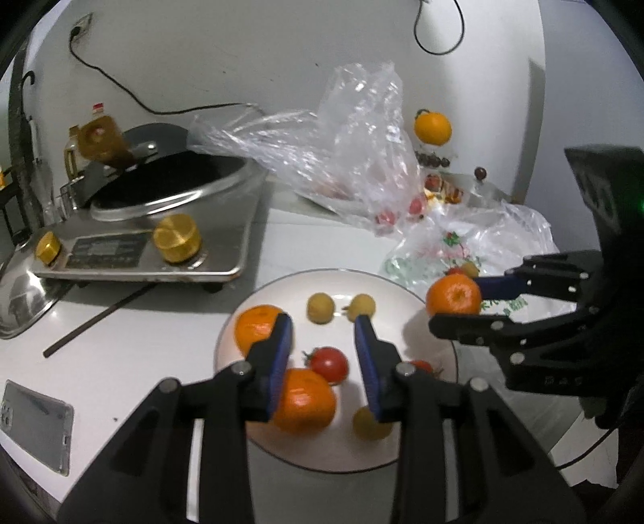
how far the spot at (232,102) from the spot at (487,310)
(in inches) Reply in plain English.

Measured point to point, the spot at (232,102) and the spot at (487,310) are 25.8 in apart.

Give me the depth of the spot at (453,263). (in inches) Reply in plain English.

Seen from the camera, the spot at (453,263) lies at a depth of 11.9 in.

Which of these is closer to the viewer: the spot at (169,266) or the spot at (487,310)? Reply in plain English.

Of the spot at (169,266) and the spot at (487,310), the lower depth value goes to the spot at (169,266).

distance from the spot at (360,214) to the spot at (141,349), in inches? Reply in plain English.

The distance separating the spot at (360,214) and the spot at (141,349) is roughly 13.6 in.

